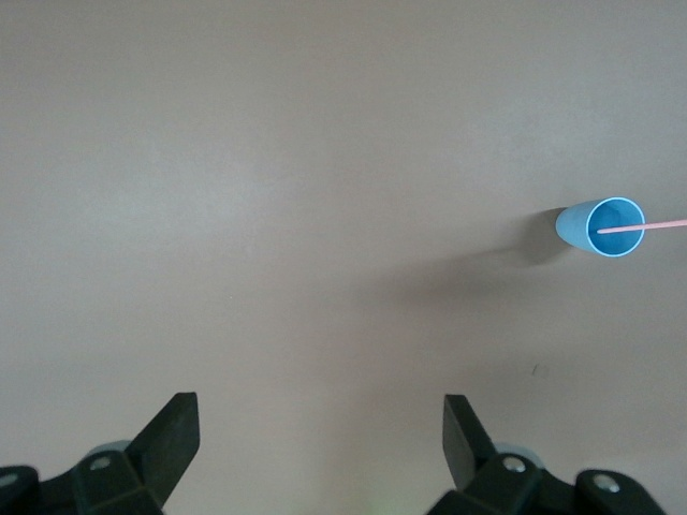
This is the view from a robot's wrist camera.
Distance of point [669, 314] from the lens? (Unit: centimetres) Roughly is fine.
The depth is 66 cm.
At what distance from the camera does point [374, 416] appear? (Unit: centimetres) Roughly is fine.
67 cm, roughly.
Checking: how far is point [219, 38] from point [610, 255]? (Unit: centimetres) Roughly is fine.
It's about 62 cm.
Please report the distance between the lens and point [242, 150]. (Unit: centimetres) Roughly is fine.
It's roughly 62 cm from the lens.
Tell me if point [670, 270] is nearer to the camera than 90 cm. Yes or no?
Yes
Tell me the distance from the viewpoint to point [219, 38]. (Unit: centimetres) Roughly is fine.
Its depth is about 59 cm.
